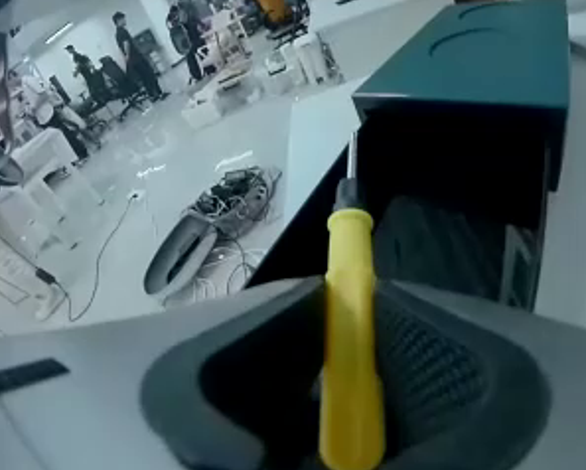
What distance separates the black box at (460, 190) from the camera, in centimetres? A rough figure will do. 19 centimetres.
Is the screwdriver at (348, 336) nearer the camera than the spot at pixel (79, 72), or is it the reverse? The screwdriver at (348, 336).
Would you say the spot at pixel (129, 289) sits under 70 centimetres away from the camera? No.
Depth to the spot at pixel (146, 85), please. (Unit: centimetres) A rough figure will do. 368 centimetres.
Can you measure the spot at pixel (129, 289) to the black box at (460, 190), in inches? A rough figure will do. 70 inches.
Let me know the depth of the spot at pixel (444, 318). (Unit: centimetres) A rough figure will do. 8 centimetres.
